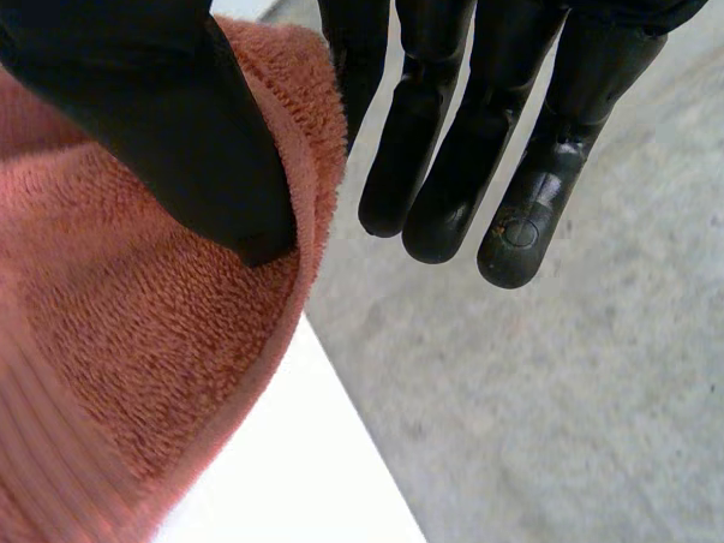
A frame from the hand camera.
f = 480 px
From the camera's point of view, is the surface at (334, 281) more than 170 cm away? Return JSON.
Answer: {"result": false}
